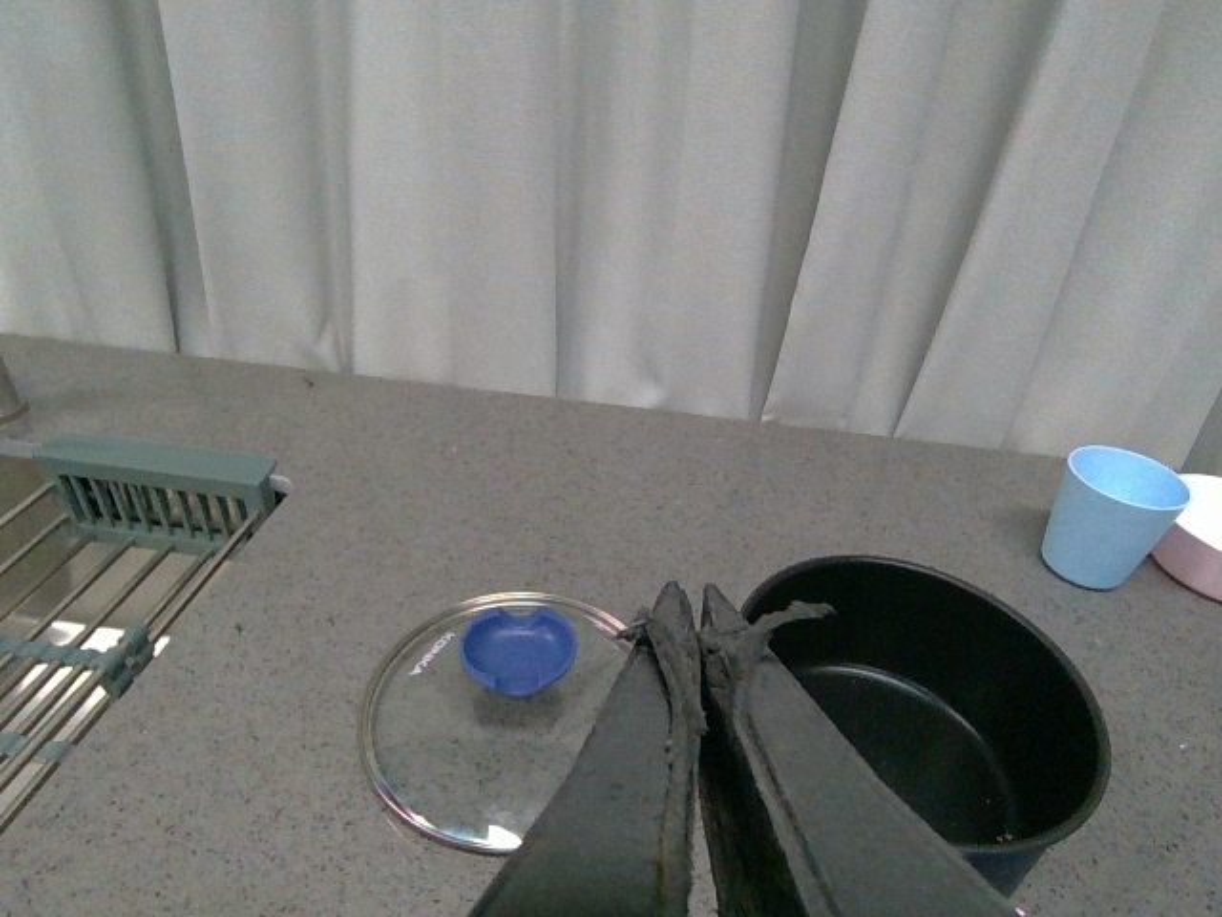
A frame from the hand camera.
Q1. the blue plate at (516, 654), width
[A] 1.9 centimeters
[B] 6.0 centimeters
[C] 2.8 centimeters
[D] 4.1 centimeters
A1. B

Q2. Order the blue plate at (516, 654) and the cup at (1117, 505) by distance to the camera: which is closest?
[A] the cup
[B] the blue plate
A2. B

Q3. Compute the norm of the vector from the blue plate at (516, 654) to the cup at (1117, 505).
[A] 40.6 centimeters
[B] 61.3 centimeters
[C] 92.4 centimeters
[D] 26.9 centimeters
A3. A

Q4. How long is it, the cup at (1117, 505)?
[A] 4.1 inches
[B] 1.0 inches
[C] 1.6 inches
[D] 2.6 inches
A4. A

